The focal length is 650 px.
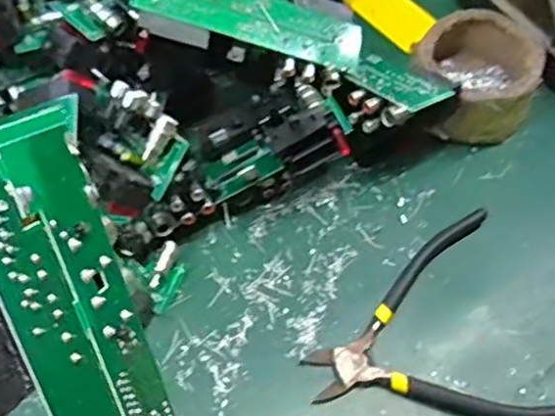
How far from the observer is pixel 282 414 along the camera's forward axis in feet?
1.192

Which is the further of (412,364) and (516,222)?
(516,222)

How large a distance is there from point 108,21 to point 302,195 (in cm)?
16.4

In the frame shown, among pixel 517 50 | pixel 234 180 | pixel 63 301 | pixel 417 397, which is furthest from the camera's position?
pixel 517 50

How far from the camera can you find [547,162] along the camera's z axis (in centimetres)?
44.7

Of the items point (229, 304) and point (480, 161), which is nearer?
point (229, 304)

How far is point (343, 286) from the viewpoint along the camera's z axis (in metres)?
0.405

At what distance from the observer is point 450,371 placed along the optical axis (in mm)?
376

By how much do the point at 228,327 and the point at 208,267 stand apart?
0.141 feet

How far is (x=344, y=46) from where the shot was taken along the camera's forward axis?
16.67 inches

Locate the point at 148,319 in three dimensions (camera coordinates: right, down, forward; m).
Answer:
(-0.079, 0.068, 0.391)

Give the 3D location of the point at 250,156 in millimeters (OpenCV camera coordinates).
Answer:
(-18, -34, 427)

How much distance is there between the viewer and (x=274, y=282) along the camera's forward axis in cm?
40.7

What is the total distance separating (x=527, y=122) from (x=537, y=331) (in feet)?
0.504

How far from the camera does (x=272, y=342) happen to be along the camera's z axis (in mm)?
387

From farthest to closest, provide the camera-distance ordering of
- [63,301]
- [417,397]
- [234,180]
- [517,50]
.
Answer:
1. [517,50]
2. [234,180]
3. [417,397]
4. [63,301]

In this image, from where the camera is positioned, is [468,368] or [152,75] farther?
[152,75]

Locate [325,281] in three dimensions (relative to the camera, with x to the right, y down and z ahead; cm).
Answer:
(3.0, 4.7, 40.7)

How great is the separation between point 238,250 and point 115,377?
0.908 feet

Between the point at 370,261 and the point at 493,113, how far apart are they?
0.414ft

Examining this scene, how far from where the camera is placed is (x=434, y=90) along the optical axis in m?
0.405

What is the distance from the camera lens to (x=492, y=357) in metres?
0.380

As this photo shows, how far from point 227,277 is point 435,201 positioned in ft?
0.487
